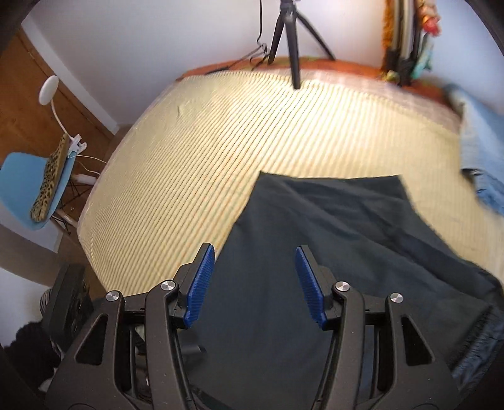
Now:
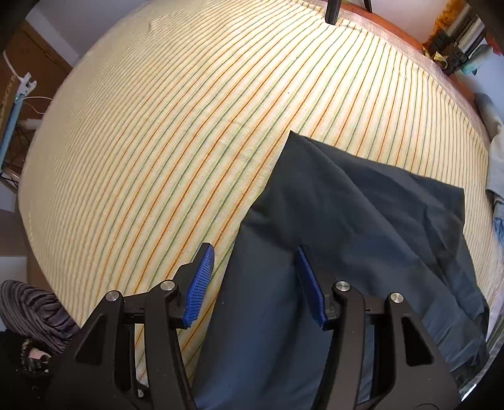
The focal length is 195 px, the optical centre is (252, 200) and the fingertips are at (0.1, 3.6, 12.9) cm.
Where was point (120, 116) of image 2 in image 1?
[167, 175]
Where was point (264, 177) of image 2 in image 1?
[245, 202]
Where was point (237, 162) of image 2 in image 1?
[234, 196]
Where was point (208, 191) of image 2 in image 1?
[218, 213]
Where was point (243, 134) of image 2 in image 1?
[237, 180]
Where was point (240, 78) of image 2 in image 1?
[236, 147]
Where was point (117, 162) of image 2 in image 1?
[166, 202]
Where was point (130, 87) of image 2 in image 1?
[173, 158]
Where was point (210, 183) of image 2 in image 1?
[219, 209]
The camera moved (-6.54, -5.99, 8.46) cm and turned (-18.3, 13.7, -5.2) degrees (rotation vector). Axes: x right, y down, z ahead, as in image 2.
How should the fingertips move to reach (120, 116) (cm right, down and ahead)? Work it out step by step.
Match in image 1: (167, 175)
Lens distortion: too large to triangulate
Depth ≈ 15.3 cm
Right of the camera ≈ -13.6 cm
Down from the camera ≈ -8.7 cm
Offset = (right, down, depth) - fingertips = (-13.6, -8.7, 15.3) - (0.1, 3.6, 12.9) = (-13.7, -12.3, 2.4) cm
Between the fingers? no
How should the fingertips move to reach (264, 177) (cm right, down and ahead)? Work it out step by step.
Match in image 1: (245, 202)
Lens distortion: small
With the camera's turn undone = (245, 202) rotated by (18.3, -13.7, 5.2) degrees = (198, 133)
Shift in x = 198 - 264 = -66 px
Pixels from centre = 198 - 252 = -54 px
Depth = (focal length * move right - pixels from centre * move ahead) / shift = (195 * (-6.54) - (-54) * 8.46) / (-66) = (-1275.3 - (-456.84)) / (-66) = -818.46 / (-66) = 12.4 cm
Right of the camera = (x - centre x) * depth / focal length = (264 - 252) * 12.4 / 195 = 0.8 cm
Down from the camera = (y - centre y) * depth / focal length = (177 - 200) * 12.4 / 195 = -1.5 cm
Offset = (right, down, depth) - fingertips = (0.8, -1.5, 12.4) - (0.1, 3.6, 12.9) = (0.7, -5.1, -0.5) cm
Between the fingers? no
